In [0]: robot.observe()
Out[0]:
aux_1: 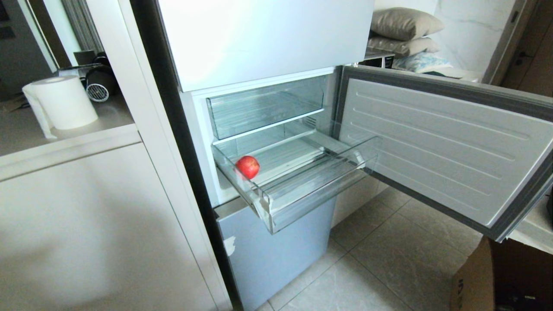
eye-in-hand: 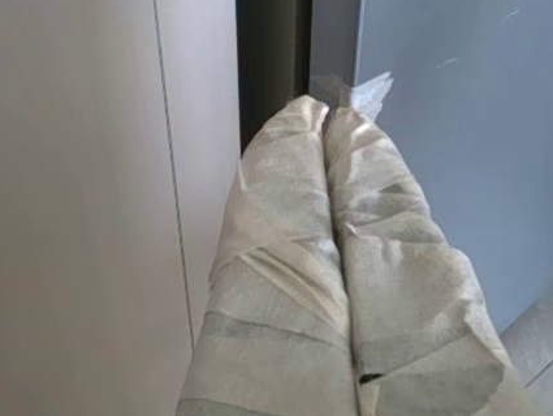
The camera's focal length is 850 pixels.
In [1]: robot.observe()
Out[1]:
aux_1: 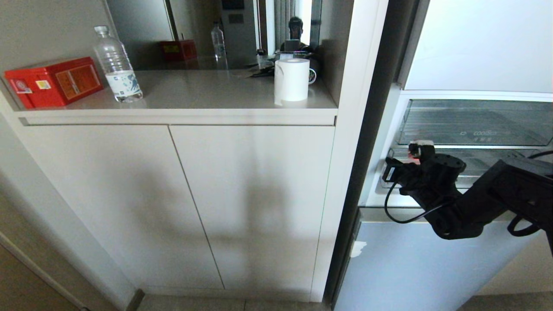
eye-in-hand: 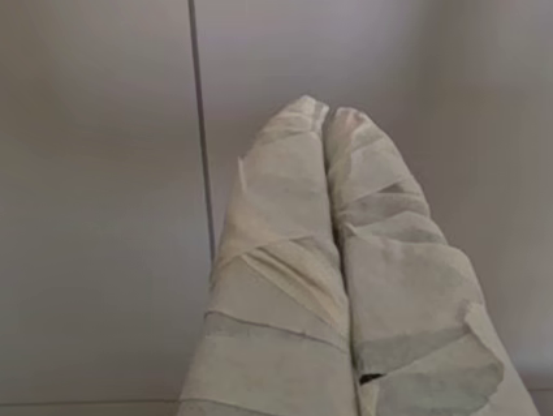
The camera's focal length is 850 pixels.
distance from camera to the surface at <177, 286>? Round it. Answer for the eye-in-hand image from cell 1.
about 89 centimetres
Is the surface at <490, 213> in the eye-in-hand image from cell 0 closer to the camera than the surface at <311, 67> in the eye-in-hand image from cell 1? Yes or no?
no
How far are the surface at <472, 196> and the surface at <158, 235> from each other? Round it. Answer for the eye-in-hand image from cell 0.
about 34 centimetres
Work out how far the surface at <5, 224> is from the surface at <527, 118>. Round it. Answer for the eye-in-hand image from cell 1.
about 49 centimetres
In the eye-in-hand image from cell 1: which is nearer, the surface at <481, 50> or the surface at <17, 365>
the surface at <481, 50>
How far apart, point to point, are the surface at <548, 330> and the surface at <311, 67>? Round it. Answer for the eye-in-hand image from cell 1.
about 48 centimetres
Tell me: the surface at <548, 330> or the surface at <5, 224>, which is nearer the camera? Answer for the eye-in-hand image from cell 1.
the surface at <5, 224>
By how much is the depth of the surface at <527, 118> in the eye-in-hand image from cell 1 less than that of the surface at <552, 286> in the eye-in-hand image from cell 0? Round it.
54 centimetres
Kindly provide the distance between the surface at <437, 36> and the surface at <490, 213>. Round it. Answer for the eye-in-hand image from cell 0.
about 33 centimetres
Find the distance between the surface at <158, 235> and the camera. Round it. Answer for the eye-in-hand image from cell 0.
about 68 centimetres
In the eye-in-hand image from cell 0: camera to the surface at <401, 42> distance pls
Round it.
about 60 centimetres
